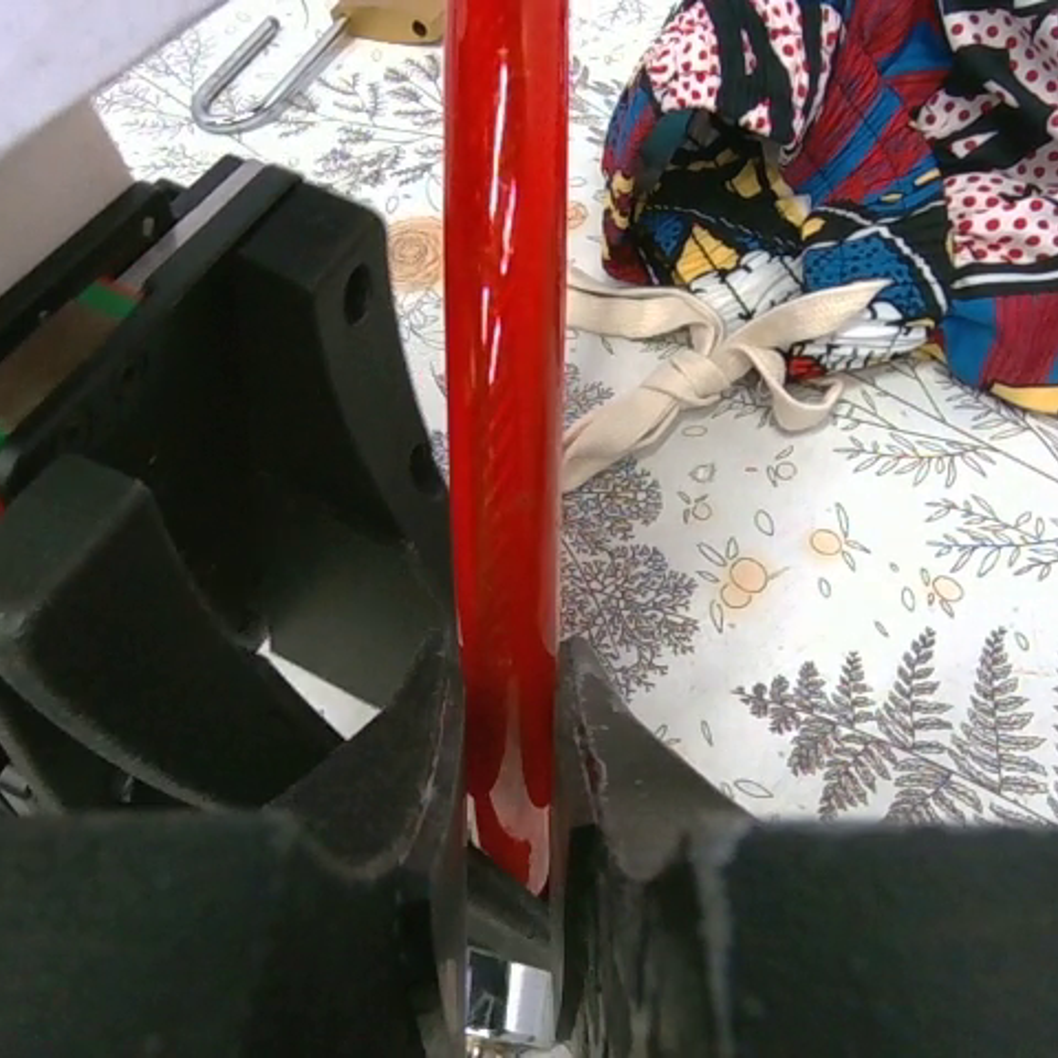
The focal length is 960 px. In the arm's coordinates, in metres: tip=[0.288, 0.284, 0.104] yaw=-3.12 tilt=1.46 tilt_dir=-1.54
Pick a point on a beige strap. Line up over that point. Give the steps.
Beige strap: pixel (611, 309)
Spot straight below the gripper: (515, 657)
Offset right in the picture ≈ 0.019 m
Offset up in the picture ≈ 0.172 m
Picture right, in the arm's axes = (cos(yaw), sin(yaw)) = (cos(-3.12), sin(-3.12)) = (-1.000, -0.022)
Picture up, in the arm's axes = (-sin(yaw), cos(yaw)) = (0.022, -1.000)
Move = offset right × picture right + offset up × picture up = 0.019 × (-1.000, -0.022) + 0.172 × (0.022, -1.000) = (-0.015, -0.172) m
Target = tip + move = (0.288, 0.284) + (-0.015, -0.172) = (0.273, 0.112) m
Distance to move = √((-0.015)² + (-0.172)²) = 0.173 m
Lined up before the move (within 0.02 m)? 0.173 ≥ 0.02, so no
